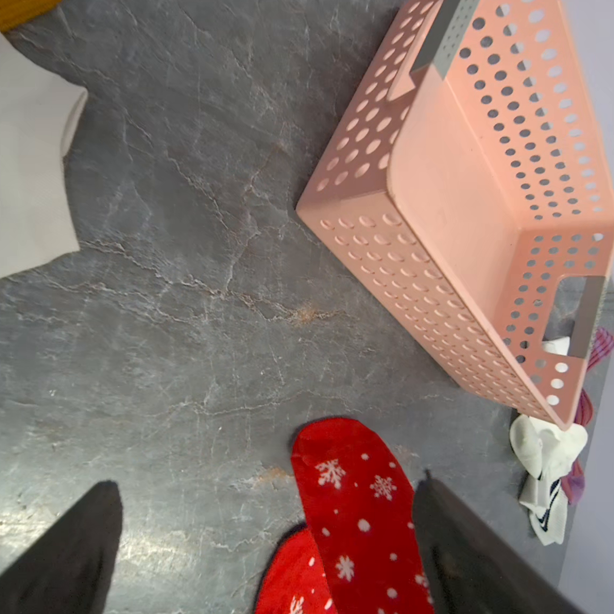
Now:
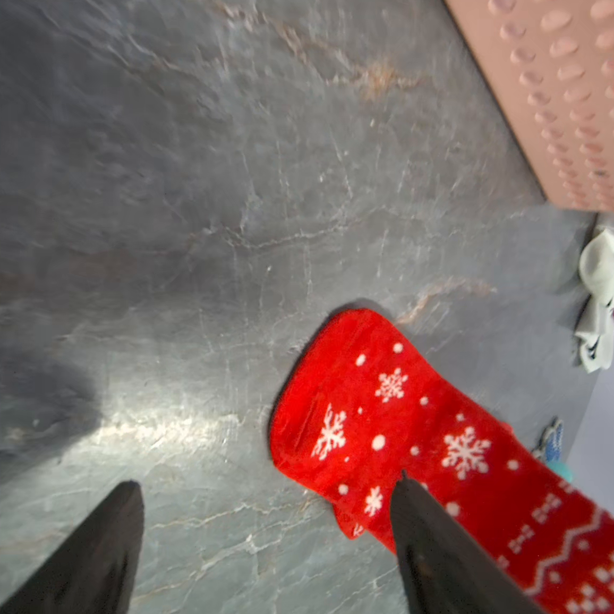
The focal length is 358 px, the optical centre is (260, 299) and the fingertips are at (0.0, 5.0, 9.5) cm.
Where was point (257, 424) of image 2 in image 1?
[199, 541]
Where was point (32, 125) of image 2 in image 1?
[100, 350]
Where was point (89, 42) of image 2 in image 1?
[137, 312]
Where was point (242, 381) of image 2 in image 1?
[191, 506]
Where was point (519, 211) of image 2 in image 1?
[432, 393]
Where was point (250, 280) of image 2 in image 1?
[206, 435]
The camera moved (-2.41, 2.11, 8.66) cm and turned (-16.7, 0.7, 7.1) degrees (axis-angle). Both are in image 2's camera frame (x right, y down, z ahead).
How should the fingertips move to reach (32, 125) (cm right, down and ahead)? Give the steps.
In image 1: (100, 350)
Lens distortion: small, but non-square pixels can throw off triangulation
Depth ≈ 8.4 cm
Right of the camera ≈ -5.4 cm
Down from the camera ≈ -3.8 cm
From the fingertips = (right, down, depth) - fingertips = (-5.4, -3.8, 8.4) - (0.0, 5.0, 9.5) = (-5.4, -8.8, -1.1) cm
Between the fingers? no
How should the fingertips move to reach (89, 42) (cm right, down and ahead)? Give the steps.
In image 1: (137, 312)
Lens distortion: small, but non-square pixels can throw off triangulation
Depth ≈ 8.7 cm
Right of the camera ≈ -4.2 cm
Down from the camera ≈ -5.9 cm
From the fingertips = (right, down, depth) - fingertips = (-4.2, -5.9, 8.7) - (0.0, 5.0, 9.5) = (-4.2, -10.9, -0.8) cm
Between the fingers? no
